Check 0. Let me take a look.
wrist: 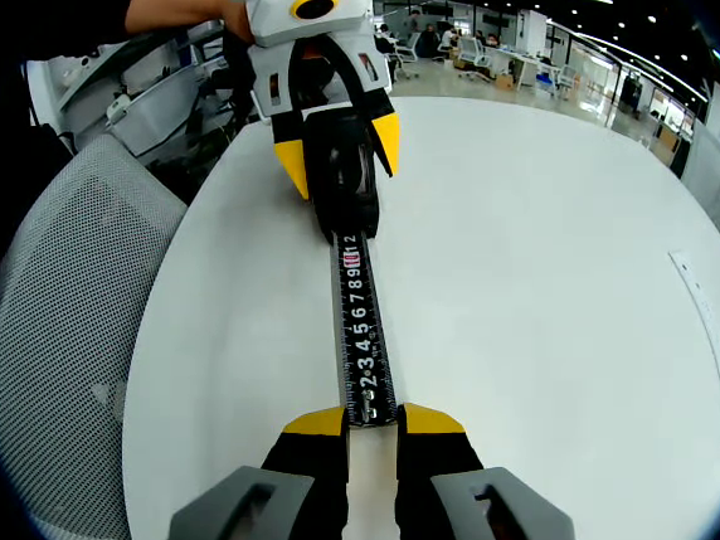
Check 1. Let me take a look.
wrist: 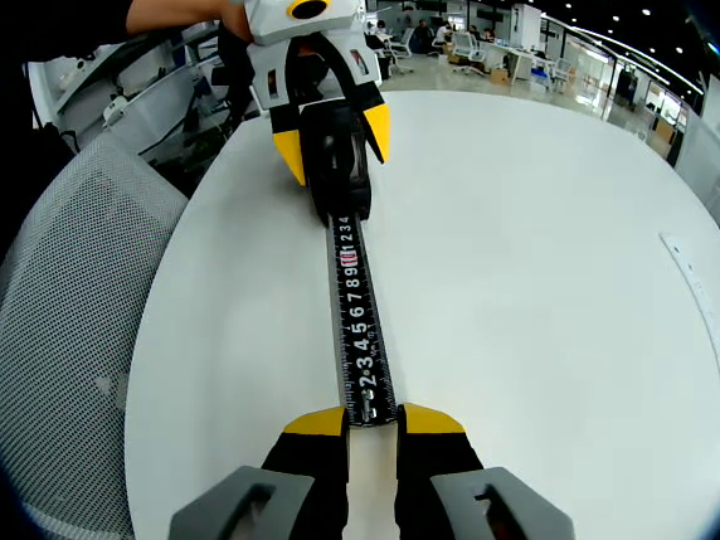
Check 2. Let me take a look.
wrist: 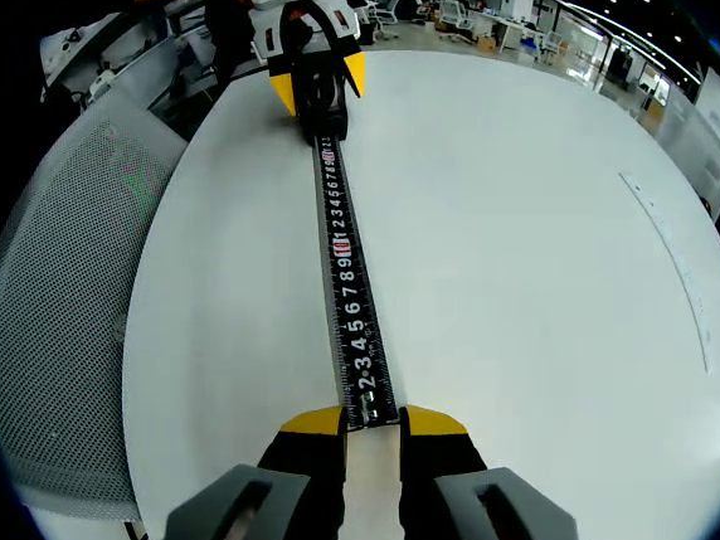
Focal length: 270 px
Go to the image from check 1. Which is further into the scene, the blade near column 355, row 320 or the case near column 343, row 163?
The case.
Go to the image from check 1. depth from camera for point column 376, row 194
217 mm.
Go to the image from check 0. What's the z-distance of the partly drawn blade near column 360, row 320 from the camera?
144 mm.
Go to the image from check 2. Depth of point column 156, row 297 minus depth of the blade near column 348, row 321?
26 mm.
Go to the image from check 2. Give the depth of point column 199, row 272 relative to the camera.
171 mm.
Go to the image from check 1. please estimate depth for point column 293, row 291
170 mm.
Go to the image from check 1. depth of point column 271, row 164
281 mm.
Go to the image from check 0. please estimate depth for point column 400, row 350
141 mm.
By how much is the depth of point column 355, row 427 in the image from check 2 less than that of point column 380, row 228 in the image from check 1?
82 mm.
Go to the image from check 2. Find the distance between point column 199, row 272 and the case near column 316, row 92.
183 mm.
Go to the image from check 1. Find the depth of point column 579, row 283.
145 mm.
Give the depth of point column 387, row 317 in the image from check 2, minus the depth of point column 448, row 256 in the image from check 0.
-28 mm.
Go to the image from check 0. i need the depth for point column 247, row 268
188 mm.
